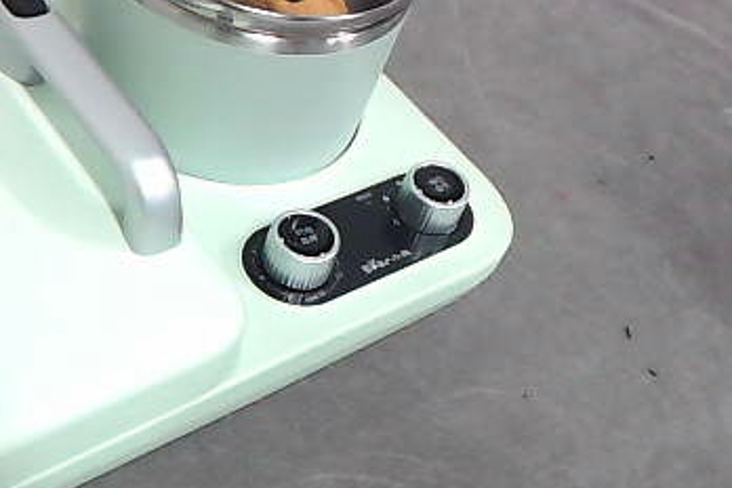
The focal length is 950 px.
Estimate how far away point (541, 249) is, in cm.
57.2
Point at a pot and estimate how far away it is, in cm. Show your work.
Position in the image: (251, 93)
Edges: (83, 15), (404, 15)
Apparent size = 404 - 83 = 321 px
Real size: about 14.9 cm
Depth = focal length * real size / apparent size = 950 * 14.9 / 321 = 44.1 cm
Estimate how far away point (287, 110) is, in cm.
43.8
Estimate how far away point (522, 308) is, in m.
0.541
